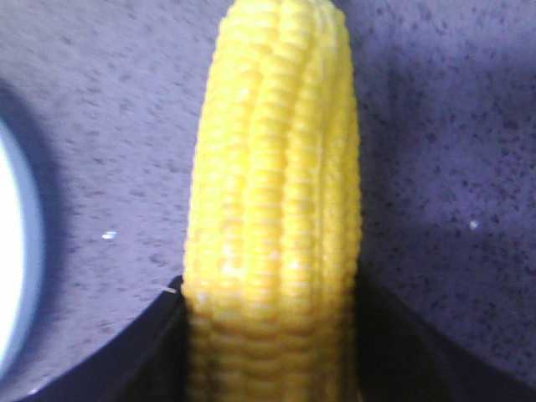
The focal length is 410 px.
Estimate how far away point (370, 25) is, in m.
0.16
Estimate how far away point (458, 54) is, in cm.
14.7
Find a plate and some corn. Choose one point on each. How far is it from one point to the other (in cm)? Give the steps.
Plate: at (21, 228), depth: about 17.7 cm
Corn: at (274, 230), depth: about 9.1 cm
Offset across the image: about 10.6 cm
Depth offset = 17.7 - 9.1 = 8.6 cm
Distance = sqrt(offset across the image^2 + depth offset^2) = sqrt(10.6^2 + 8.6^2) = 13.6 cm
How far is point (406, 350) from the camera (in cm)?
7.7
